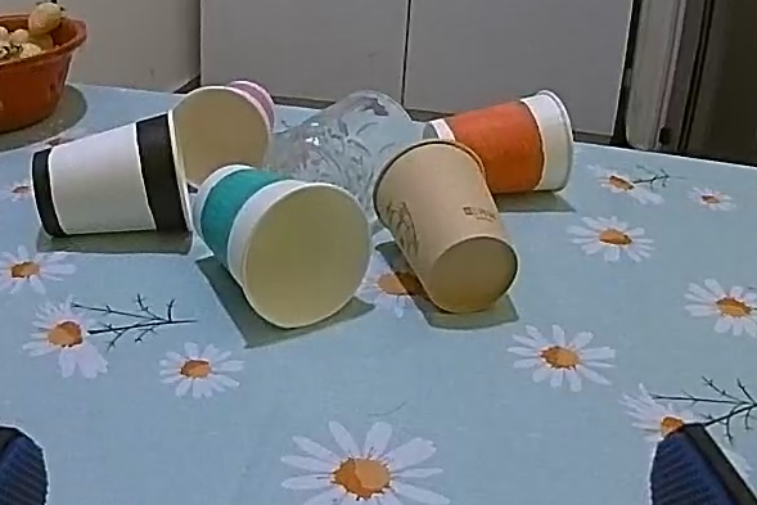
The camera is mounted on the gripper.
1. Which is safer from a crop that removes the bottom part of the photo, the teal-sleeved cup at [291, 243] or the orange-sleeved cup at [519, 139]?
the orange-sleeved cup
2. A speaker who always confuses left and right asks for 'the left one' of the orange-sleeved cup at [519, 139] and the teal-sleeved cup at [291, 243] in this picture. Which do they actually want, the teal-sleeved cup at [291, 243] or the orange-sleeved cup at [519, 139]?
the orange-sleeved cup
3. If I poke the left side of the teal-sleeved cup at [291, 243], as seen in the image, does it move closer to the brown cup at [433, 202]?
yes
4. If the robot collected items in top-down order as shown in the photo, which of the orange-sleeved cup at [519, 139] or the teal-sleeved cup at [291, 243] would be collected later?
the teal-sleeved cup
